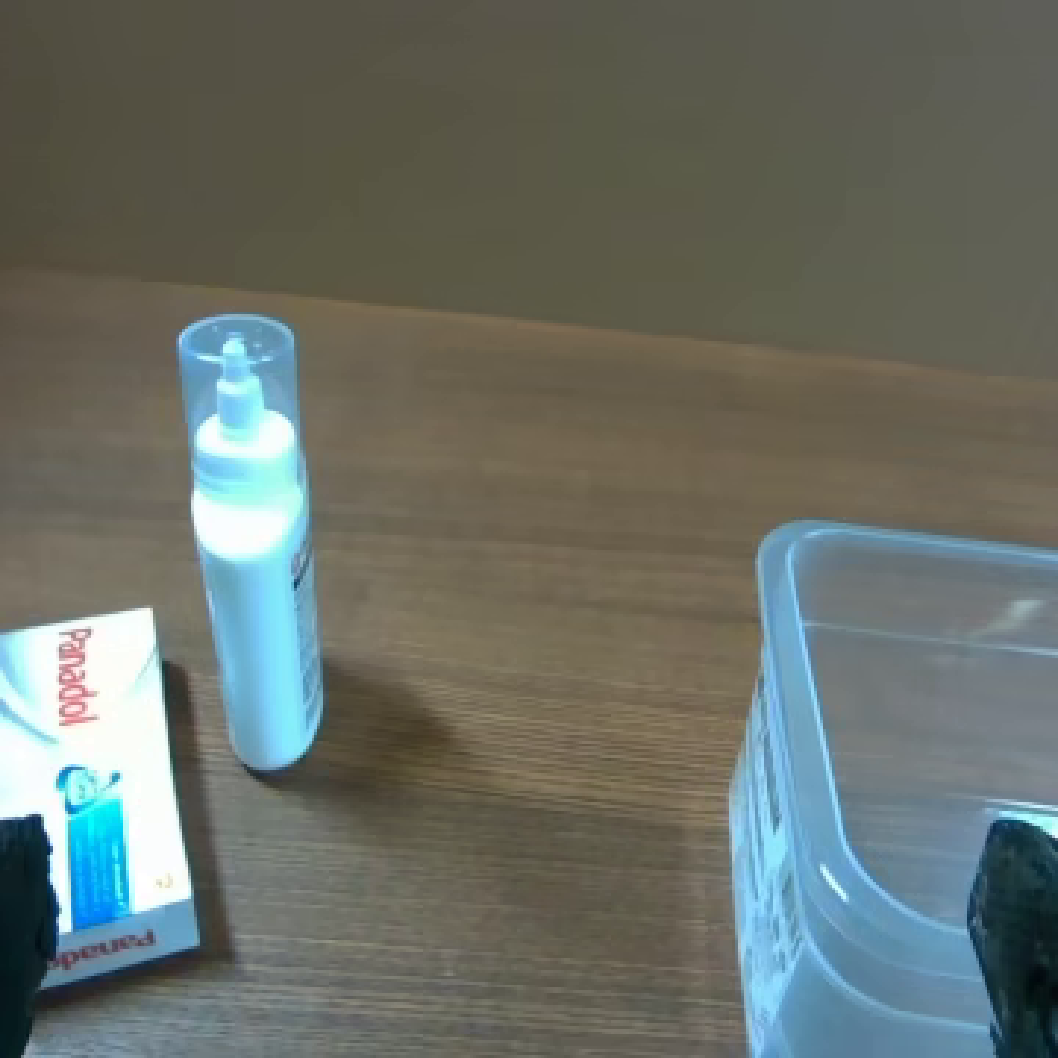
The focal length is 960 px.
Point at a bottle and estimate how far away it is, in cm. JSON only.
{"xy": [233, 348], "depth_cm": 24.1}
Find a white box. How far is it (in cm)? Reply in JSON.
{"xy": [83, 745], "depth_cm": 27.8}
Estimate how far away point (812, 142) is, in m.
0.534
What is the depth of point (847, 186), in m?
0.547
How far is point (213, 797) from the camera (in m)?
0.298
